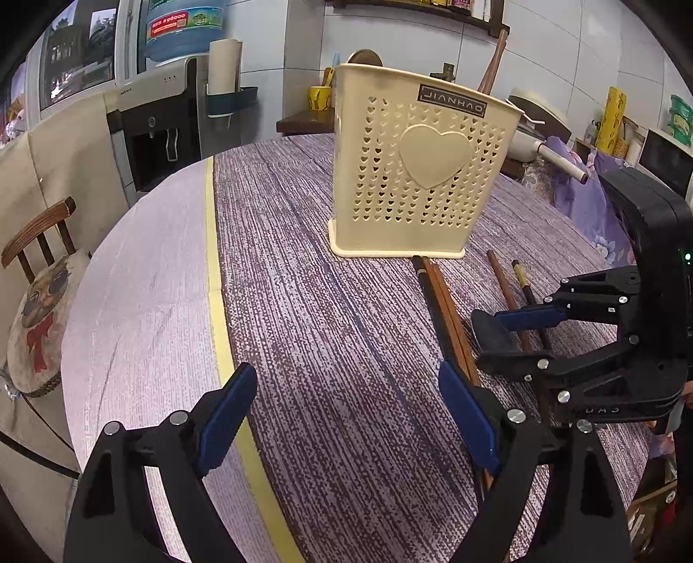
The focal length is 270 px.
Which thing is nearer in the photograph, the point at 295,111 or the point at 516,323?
the point at 516,323

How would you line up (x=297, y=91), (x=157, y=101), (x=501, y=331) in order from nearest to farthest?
1. (x=501, y=331)
2. (x=157, y=101)
3. (x=297, y=91)

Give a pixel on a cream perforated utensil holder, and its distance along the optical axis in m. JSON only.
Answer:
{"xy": [422, 173], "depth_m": 0.174}

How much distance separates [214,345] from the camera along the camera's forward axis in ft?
0.507

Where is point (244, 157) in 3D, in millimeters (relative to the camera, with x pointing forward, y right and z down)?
(398, -181, -234)

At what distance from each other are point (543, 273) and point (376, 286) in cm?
21.0

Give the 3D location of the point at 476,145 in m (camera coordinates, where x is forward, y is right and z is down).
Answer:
(0.158, 0.095, -0.108)

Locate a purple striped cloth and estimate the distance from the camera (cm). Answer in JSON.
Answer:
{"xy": [329, 329], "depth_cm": 17.4}

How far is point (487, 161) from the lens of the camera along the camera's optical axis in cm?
16.9

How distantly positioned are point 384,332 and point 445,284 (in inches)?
2.90

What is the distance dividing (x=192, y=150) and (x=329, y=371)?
0.739 metres

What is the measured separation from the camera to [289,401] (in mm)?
137

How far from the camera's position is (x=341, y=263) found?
0.722 ft

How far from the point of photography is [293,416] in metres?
0.131

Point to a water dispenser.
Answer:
[160, 117]

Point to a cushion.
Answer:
(39, 283)

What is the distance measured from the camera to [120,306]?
0.163 m

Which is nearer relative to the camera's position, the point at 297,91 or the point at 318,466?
the point at 318,466

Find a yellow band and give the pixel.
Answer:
(216, 281)

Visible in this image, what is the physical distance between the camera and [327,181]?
330mm

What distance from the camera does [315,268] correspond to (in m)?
0.210

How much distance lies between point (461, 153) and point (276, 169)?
0.282m
